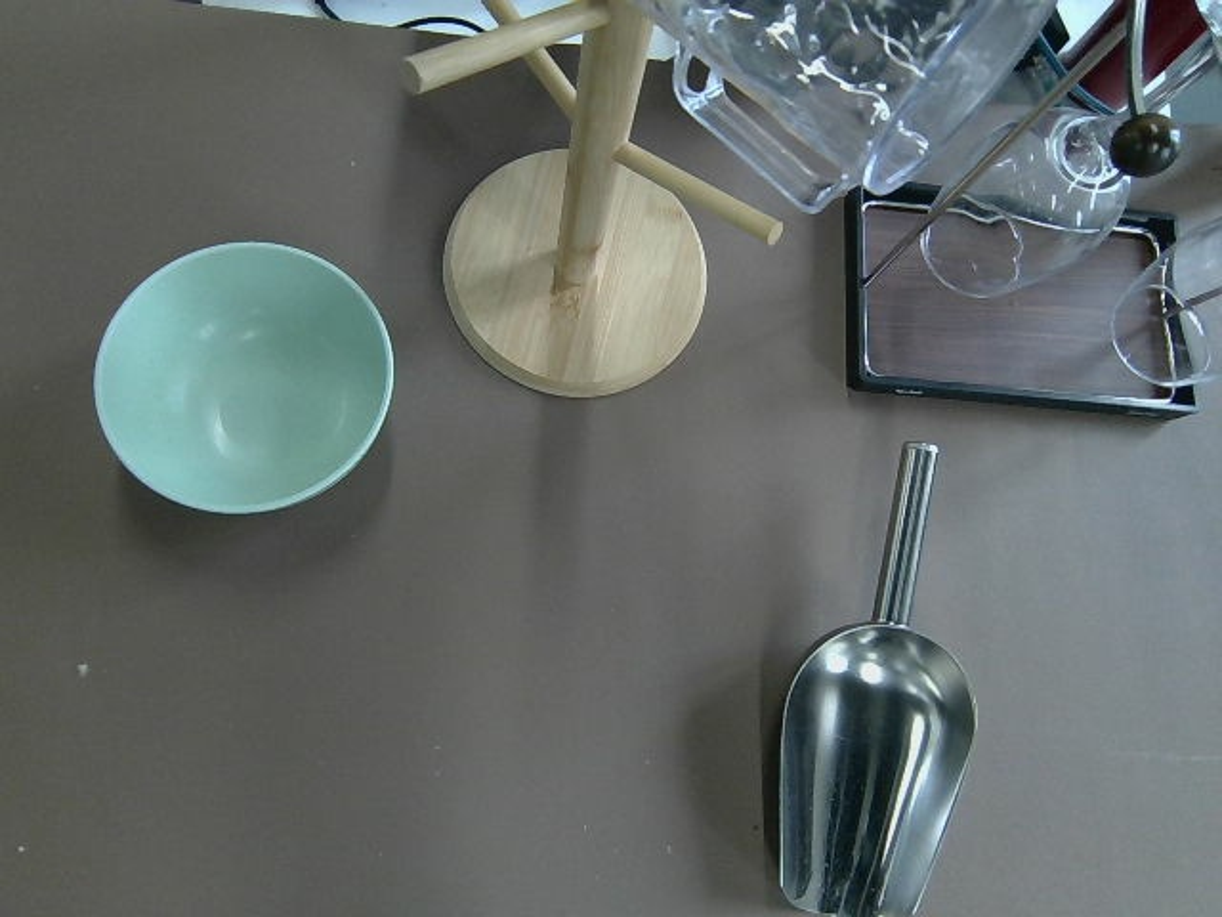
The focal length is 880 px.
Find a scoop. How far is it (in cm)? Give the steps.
Location: (877, 747)
Endpoints: (793, 676), (969, 683)
Size in the image = sqrt((969 - 793)^2 + (683 - 676)^2) = 176 px
Real size: about 8.5 cm
Depth = focal length * real size / size in the image = 880 * 8.5 / 176 = 42.5 cm
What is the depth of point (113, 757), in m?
0.42
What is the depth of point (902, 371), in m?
0.52
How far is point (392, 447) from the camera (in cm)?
47.4
